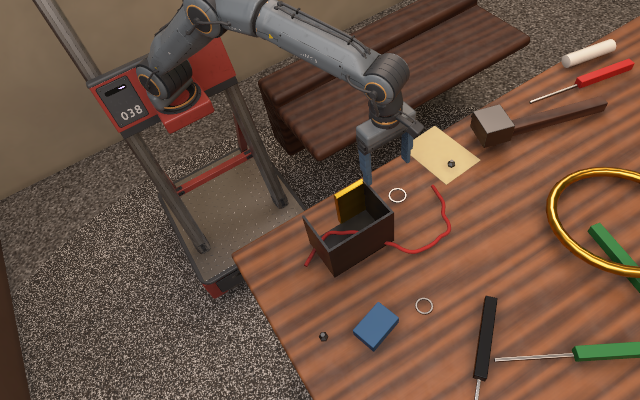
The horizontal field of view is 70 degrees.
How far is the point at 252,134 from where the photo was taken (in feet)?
5.695

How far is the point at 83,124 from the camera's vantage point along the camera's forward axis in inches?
97.33

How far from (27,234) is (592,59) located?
8.552 feet

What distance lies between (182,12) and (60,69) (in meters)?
1.539

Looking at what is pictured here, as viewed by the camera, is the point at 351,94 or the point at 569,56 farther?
the point at 351,94

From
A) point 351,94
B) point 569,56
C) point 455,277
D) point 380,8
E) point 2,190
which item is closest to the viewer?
point 455,277

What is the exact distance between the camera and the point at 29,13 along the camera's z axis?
1.996 metres

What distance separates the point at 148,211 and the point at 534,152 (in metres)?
1.825

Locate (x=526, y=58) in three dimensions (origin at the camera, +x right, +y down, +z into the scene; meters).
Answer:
(1.180, -0.809, 2.606)

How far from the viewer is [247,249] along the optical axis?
1.200m

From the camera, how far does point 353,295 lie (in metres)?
1.087

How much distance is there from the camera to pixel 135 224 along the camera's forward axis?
2290 mm

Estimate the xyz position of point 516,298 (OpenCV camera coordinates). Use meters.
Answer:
(0.444, 0.223, 1.031)

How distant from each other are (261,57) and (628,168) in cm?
213.2

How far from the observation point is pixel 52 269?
2199 mm

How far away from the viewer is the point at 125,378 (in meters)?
1.843

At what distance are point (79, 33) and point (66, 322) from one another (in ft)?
4.391

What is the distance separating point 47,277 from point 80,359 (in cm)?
49.5

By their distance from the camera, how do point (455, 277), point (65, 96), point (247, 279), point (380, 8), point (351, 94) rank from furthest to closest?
point (380, 8), point (65, 96), point (351, 94), point (247, 279), point (455, 277)

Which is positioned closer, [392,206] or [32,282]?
[392,206]

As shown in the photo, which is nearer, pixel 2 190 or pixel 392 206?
pixel 392 206

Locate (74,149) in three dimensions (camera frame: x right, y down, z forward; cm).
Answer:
(-136.9, -28.2, 254.3)

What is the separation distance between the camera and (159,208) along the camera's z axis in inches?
91.69
